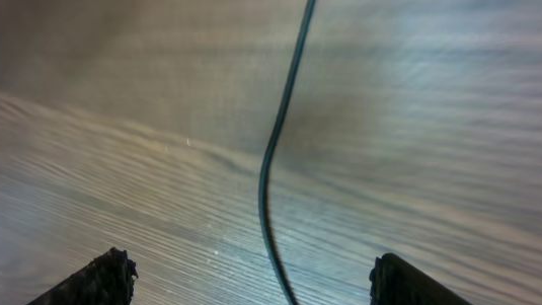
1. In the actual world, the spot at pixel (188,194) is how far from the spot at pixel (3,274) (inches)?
approx. 9.6 inches
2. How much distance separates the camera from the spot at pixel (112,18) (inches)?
approx. 9.4 inches
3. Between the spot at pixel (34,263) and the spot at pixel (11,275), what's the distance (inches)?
approx. 1.6 inches
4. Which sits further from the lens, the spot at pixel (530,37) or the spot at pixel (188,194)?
the spot at pixel (188,194)
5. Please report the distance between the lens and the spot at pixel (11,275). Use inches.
approx. 12.8 inches
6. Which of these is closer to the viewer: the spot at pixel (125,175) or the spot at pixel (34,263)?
the spot at pixel (125,175)
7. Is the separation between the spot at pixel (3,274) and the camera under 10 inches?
no
